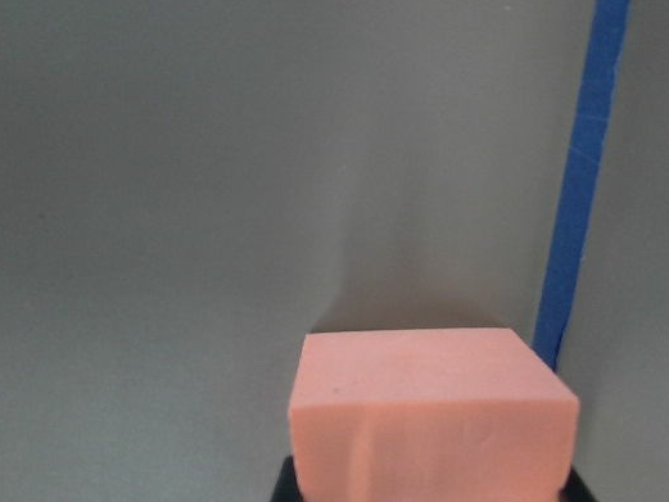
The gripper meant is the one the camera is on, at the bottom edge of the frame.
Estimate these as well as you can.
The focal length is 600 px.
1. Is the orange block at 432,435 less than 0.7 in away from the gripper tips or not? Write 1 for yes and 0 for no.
0
